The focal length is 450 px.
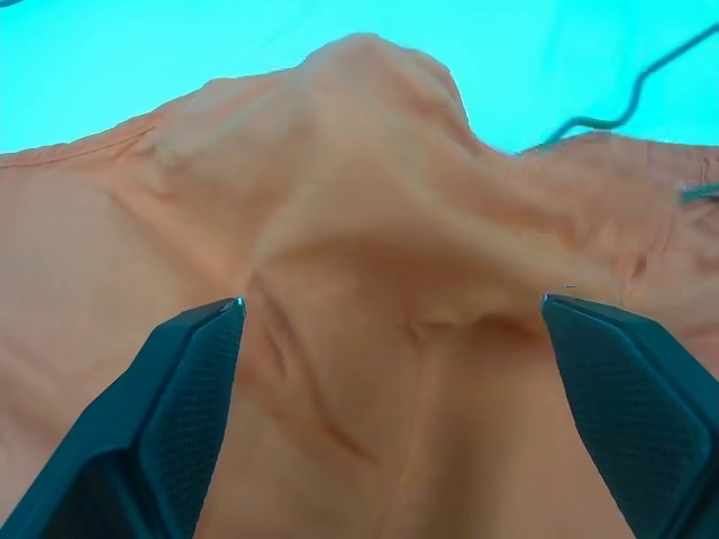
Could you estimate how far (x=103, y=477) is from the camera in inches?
2.19

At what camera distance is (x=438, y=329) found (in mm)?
145

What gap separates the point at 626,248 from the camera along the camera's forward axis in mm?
165

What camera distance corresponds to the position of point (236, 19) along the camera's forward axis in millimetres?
330

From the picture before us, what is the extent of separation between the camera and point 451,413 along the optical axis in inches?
5.60

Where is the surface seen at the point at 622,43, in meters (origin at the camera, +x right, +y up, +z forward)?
(0.175, 0.153, 0.291)

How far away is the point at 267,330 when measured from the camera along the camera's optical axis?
0.461 ft

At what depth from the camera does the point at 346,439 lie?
139mm

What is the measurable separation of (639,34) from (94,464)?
375 mm

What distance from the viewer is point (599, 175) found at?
0.184 metres

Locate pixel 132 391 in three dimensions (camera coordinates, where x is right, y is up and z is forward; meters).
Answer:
(-0.033, -0.017, 0.063)

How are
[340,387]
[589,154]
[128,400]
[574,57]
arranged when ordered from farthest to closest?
[574,57] → [589,154] → [340,387] → [128,400]

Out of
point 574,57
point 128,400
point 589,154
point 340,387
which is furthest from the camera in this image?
point 574,57

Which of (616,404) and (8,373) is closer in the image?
(616,404)

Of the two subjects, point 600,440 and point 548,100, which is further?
point 548,100

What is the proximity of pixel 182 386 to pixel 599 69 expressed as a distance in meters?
0.314

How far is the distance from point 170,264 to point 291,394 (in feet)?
0.216

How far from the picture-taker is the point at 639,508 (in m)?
0.070

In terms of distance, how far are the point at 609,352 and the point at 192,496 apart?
0.076m

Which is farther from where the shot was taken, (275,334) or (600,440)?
(275,334)

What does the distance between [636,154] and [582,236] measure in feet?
0.266

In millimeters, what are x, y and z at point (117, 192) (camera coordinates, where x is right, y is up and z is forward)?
(-102, 33, 184)

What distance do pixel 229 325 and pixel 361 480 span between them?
0.073 meters
